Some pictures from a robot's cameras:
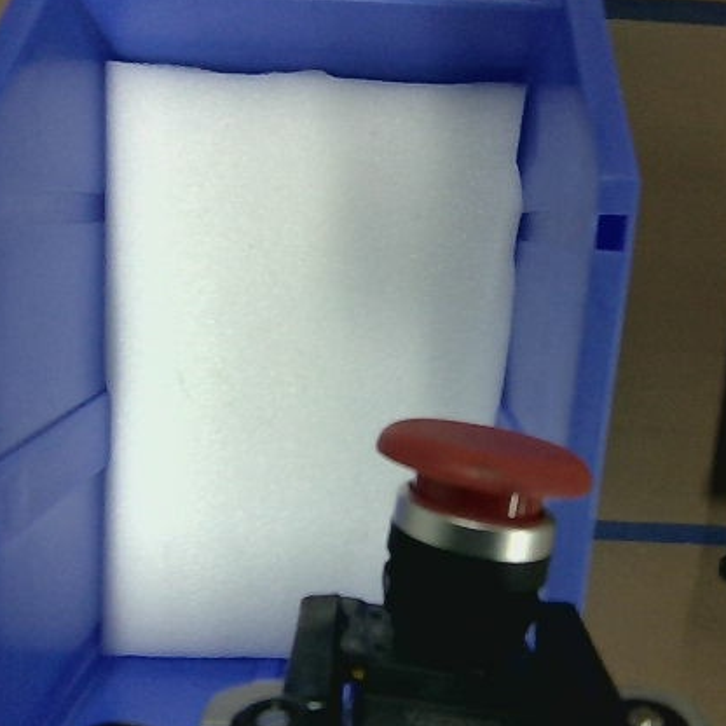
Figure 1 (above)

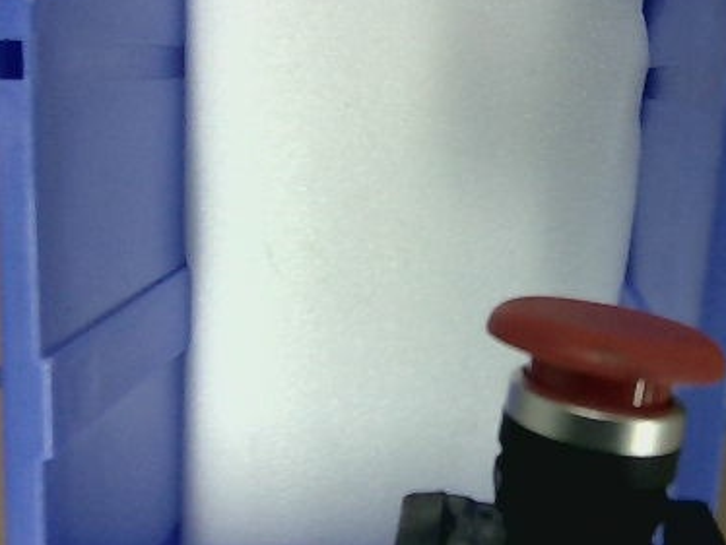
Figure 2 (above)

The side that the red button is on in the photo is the right.
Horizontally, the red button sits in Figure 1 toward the right.
